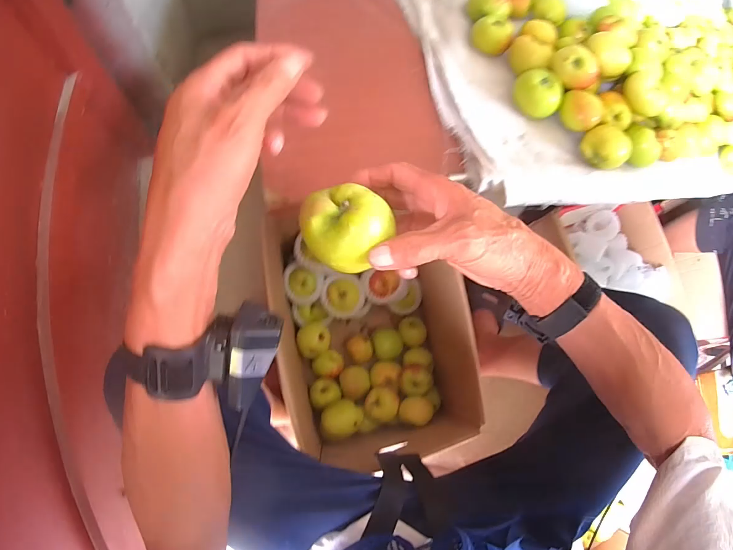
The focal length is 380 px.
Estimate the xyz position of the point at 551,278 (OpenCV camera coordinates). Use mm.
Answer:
(138, 0, 261)

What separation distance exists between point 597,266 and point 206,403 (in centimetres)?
71.6

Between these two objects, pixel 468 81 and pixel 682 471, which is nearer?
pixel 682 471

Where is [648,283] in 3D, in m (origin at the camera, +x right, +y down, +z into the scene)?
(0.580, 0.003, 0.626)

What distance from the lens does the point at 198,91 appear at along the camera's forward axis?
175 mm

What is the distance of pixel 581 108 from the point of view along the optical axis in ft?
1.304

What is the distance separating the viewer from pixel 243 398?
23.8 cm

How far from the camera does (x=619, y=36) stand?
377mm

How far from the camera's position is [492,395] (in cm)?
76.1

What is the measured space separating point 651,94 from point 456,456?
76.3cm

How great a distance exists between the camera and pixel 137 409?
0.616ft

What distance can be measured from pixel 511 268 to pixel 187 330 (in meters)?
0.218

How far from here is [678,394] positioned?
227mm

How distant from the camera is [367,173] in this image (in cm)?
30.0

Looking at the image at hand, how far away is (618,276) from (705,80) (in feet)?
1.587

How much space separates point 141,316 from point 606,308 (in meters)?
0.318

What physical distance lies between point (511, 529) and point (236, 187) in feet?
1.491

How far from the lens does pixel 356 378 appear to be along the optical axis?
69.5 centimetres

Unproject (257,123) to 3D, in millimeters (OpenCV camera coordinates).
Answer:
(-57, -78, 179)
